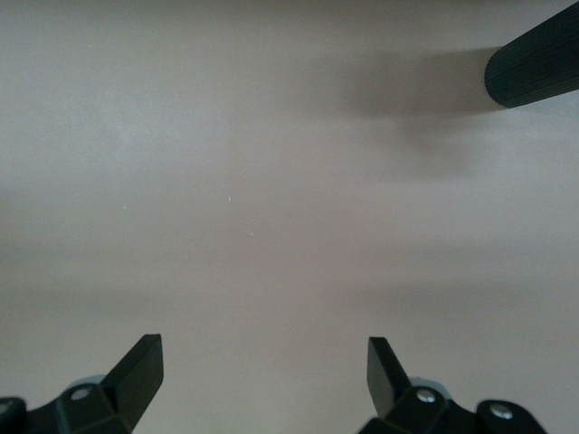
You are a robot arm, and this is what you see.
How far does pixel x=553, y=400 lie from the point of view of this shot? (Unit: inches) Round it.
24
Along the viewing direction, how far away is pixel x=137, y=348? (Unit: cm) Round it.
14
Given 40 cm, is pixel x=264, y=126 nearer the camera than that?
nope
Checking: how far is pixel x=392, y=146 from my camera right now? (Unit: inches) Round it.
22
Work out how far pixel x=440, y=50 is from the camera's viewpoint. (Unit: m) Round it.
0.54
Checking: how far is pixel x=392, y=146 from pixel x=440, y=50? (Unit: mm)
162
